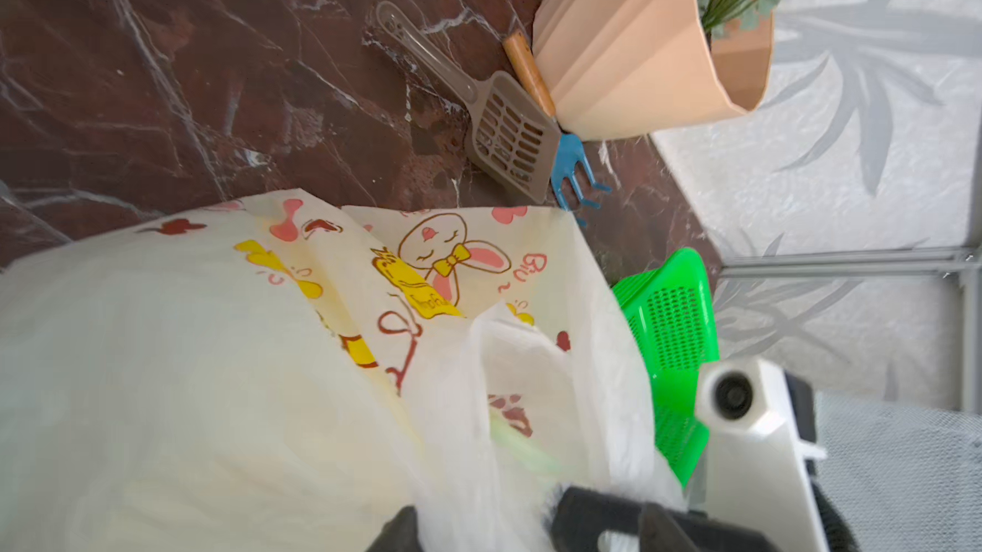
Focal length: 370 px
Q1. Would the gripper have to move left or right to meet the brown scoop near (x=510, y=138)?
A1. Left!

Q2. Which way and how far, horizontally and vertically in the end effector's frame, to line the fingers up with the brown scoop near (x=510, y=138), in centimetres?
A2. Shift 1.8 centimetres left and 6.5 centimetres up.

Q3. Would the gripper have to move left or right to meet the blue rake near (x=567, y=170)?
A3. Right!

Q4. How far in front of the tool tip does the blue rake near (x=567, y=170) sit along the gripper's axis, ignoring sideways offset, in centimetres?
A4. 40.3 centimetres ahead.

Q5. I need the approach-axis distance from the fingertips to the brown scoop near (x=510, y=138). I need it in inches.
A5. 14.2 inches ahead.

